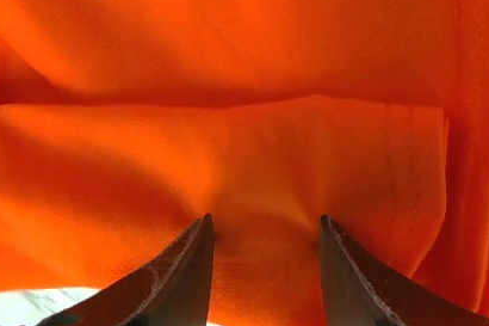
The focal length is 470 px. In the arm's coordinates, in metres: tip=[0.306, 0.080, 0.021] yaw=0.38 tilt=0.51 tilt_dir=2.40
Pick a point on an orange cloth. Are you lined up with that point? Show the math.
Orange cloth: pixel (131, 57)
Where the gripper would land: (266, 227)
Offset right in the picture ≈ -0.045 m
Offset up in the picture ≈ 0.051 m
Picture right, in the arm's axes = (cos(yaw), sin(yaw)) = (cos(0.38), sin(0.38)) = (0.929, 0.371)
Picture up, in the arm's axes = (-sin(yaw), cos(yaw)) = (-0.371, 0.929)
Move = offset right × picture right + offset up × picture up = -0.045 × (0.929, 0.371) + 0.051 × (-0.371, 0.929) = (-0.061, 0.031) m
Goal = tip + move = (0.306, 0.080) + (-0.061, 0.031) = (0.245, 0.111) m
Distance to move = √((-0.061)² + 0.031²) = 0.068 m
Lined up (within 0.02 m)? 0.068 ≥ 0.02, so no
